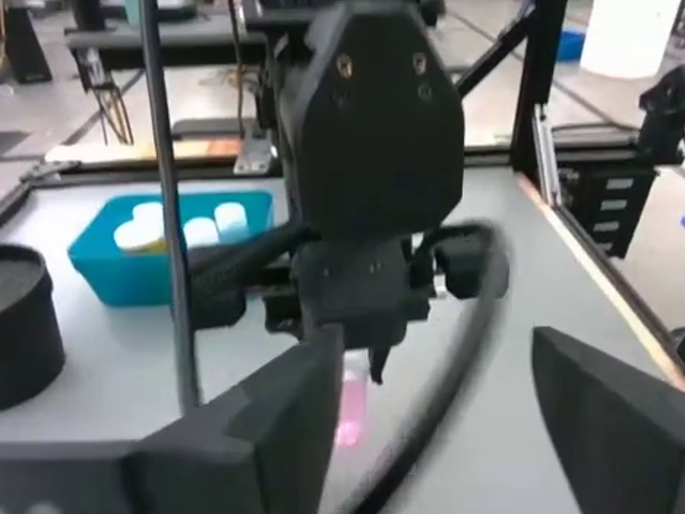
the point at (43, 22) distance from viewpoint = 425.1 cm
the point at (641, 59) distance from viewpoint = 344.1 cm
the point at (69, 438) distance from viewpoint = 38.5 cm
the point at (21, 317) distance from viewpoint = 37.8 cm
